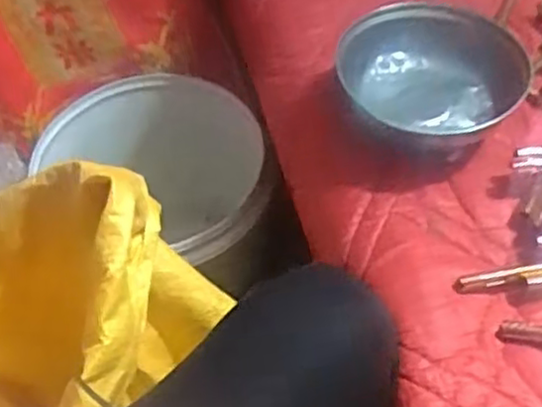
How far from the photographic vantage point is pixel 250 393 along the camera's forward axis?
18.00 inches

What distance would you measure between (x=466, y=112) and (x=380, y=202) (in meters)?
0.105

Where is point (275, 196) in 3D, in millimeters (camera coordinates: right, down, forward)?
(5, -7, 678)

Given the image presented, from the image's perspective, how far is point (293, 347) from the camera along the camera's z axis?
0.446 m

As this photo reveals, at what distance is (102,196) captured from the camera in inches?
19.80

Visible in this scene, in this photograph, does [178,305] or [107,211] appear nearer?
[107,211]

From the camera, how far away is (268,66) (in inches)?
25.07

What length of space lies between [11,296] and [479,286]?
1.382 ft

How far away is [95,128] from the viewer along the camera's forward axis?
89.9 cm

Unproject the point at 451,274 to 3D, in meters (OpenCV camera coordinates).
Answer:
(0.120, 0.047, 0.458)

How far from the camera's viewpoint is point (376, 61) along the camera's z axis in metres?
0.573

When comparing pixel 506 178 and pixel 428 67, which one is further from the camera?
pixel 428 67

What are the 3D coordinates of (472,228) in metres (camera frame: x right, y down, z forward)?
(0.141, 0.018, 0.484)

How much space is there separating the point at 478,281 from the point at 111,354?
0.252m

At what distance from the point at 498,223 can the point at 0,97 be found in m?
0.716

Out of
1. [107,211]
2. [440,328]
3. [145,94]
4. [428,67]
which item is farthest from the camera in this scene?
[145,94]

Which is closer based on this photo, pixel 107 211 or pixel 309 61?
pixel 107 211

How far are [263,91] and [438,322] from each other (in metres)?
0.296

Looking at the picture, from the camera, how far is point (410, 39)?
0.578 metres

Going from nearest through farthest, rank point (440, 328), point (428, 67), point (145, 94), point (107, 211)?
point (440, 328) < point (107, 211) < point (428, 67) < point (145, 94)

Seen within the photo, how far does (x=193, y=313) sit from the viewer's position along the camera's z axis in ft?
1.906

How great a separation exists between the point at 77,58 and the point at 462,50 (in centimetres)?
51.4

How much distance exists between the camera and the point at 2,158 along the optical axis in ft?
2.924
